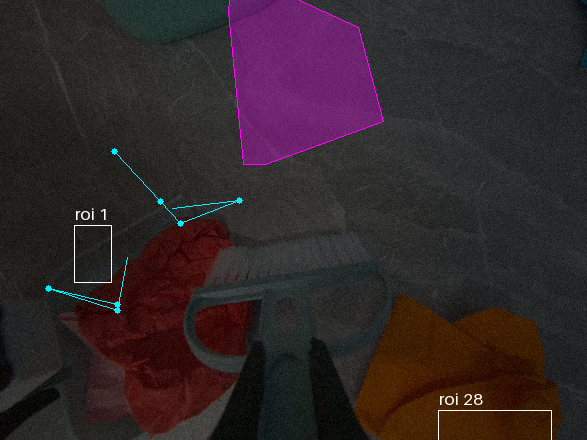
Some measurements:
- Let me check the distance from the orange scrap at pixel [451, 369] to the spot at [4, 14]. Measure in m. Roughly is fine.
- Approx. 0.54 m.
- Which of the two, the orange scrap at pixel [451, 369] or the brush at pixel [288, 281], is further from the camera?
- The orange scrap.
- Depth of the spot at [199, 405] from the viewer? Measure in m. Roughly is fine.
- Approx. 0.14 m.
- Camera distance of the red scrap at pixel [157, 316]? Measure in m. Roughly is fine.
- Approx. 0.15 m.
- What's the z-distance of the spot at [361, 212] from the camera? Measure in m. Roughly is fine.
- Approx. 0.19 m.
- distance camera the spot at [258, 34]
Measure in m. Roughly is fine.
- Approx. 0.23 m.
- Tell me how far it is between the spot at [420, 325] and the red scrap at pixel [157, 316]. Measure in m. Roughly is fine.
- Approx. 0.16 m.
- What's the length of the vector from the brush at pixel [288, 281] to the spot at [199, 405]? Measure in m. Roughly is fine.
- Approx. 0.08 m.
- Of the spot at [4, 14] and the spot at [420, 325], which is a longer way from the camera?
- The spot at [4, 14].
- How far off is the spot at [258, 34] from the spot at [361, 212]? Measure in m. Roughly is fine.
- Approx. 0.19 m.
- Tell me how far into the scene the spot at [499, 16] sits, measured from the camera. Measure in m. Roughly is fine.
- Approx. 0.22 m.
